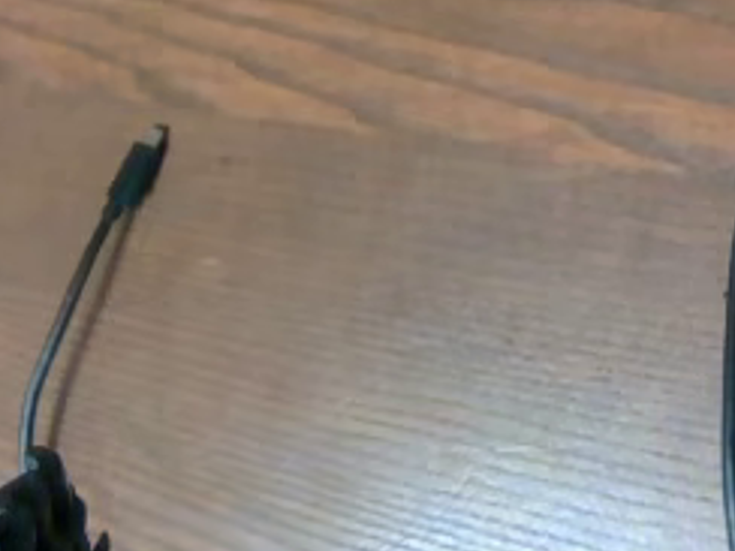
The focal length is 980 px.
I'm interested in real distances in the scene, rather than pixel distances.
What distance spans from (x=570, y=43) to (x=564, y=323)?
0.291 feet

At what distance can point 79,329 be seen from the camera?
0.38 metres

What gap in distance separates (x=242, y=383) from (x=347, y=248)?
0.195 ft

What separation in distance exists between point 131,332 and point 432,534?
0.435 ft

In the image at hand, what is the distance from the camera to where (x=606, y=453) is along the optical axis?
0.29 meters

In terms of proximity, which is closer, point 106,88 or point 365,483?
point 365,483

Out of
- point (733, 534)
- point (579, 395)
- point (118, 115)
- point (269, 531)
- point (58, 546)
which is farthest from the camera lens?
point (118, 115)

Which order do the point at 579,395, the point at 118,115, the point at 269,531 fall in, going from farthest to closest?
the point at 118,115 → the point at 269,531 → the point at 579,395

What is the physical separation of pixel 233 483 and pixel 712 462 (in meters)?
0.16

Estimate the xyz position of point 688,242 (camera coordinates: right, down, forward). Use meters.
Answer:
(0.096, -0.009, 0.282)

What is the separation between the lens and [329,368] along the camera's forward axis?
0.34 m

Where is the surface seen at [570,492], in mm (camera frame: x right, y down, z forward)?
(62, 65, 297)

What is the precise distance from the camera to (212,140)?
361 mm

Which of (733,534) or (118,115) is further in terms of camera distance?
(118,115)

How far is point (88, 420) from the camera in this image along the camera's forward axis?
37.9 cm

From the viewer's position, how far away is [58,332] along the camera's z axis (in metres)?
0.38

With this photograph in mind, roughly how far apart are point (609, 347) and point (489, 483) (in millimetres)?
57

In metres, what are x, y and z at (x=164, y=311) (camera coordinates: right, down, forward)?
(-0.069, 0.012, 0.367)

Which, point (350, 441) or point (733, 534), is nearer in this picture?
point (733, 534)

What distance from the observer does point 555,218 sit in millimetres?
301

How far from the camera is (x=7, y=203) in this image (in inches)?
15.81

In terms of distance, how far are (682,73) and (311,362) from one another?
0.504 feet

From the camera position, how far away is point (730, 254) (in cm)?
27.7
